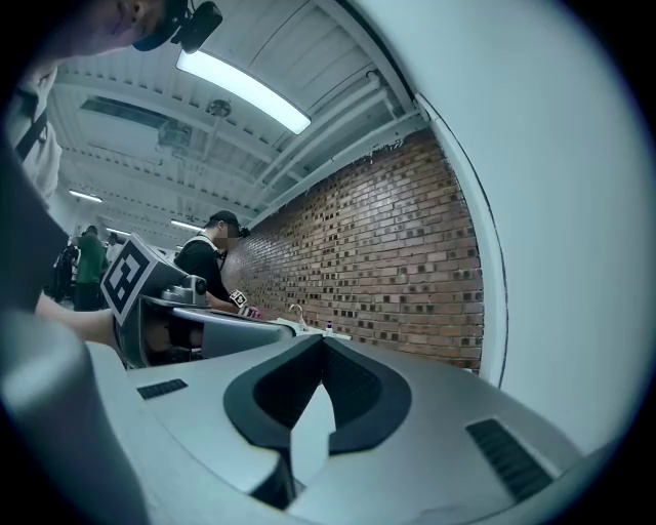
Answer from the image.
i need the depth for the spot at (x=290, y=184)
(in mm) Close to 2307 millimetres.
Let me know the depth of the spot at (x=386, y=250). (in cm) I'd estimate 103.8 centimetres.
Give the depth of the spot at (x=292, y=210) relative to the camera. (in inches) Looks like 79.4 inches.
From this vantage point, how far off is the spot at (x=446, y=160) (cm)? About 82.2 centimetres from the camera.
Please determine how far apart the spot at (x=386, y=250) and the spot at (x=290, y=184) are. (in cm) Around 200.5 centimetres, point to point.
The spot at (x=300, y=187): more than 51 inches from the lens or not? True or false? true
